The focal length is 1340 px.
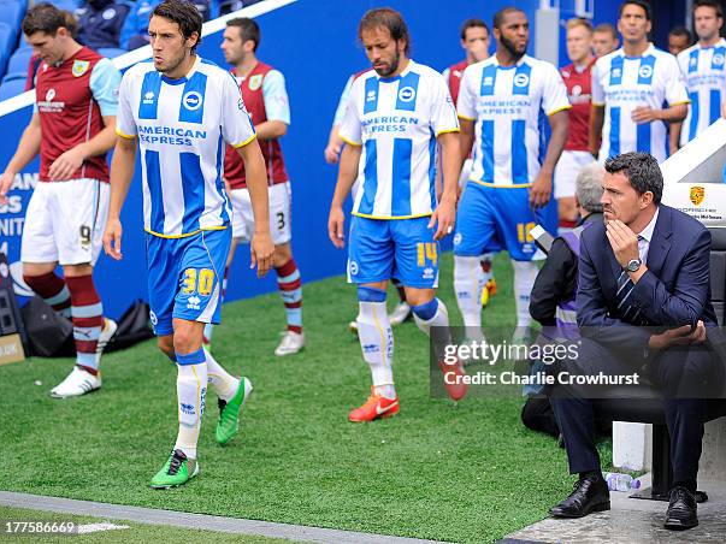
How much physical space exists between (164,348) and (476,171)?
281cm

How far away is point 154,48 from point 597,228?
7.09 ft

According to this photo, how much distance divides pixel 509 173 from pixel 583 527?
363 centimetres

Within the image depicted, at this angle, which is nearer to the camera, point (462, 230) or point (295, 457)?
point (295, 457)

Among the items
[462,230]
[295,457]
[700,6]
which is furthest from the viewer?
[700,6]

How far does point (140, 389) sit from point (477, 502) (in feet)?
10.4

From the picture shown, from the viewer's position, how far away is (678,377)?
5.06 m

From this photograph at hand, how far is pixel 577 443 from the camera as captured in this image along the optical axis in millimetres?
5261

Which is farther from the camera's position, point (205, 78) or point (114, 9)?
point (114, 9)

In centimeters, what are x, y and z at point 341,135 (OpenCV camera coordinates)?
(-12, -76, 746)

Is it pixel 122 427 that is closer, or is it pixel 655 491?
pixel 655 491

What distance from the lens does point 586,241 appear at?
5.34 m

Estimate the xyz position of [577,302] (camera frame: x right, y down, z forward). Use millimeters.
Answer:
(860, 123, 5379)

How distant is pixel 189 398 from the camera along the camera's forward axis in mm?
6137

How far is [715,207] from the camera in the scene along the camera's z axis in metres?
5.78

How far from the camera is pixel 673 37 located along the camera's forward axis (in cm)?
1248

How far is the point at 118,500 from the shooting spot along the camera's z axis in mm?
5762

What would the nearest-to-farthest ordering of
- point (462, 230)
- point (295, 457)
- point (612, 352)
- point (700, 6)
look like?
point (612, 352)
point (295, 457)
point (462, 230)
point (700, 6)

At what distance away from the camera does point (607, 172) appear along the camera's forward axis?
17.3 ft

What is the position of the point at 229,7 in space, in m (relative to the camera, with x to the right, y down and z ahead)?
(-1.21, -2.39, 12.15)

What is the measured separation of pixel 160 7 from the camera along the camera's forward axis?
19.8 ft

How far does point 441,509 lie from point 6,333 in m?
4.65

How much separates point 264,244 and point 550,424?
1.76m
